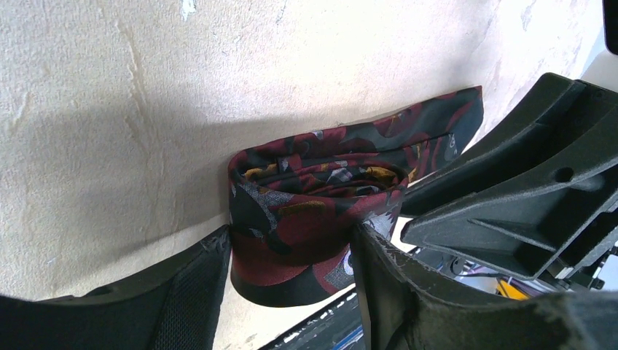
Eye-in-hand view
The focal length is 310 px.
gripper to the dark maroon patterned fabric necktie: go left or go right?
Right.

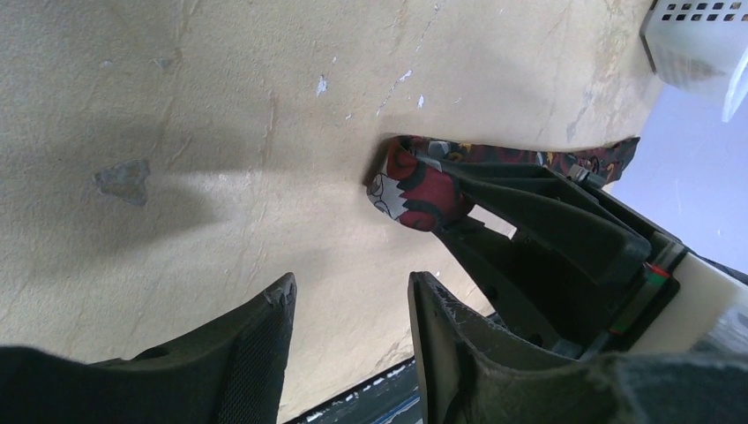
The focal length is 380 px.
gripper to the fabric at [414, 193]: go left or go right?
Right.

